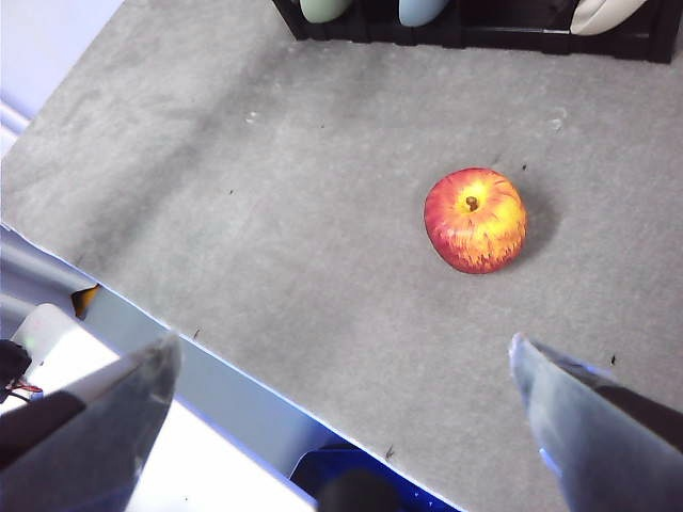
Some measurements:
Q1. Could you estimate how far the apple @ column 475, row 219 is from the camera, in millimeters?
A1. roughly 323 millimeters

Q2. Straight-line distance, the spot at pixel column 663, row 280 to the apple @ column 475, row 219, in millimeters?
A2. roughly 130 millimeters

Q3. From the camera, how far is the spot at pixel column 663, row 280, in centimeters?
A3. roughly 32.1 centimeters

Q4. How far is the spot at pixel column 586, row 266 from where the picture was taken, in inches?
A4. roughly 13.6 inches

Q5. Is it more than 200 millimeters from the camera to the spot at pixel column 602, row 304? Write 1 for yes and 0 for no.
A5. 1

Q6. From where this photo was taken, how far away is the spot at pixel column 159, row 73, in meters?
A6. roughly 0.689 meters

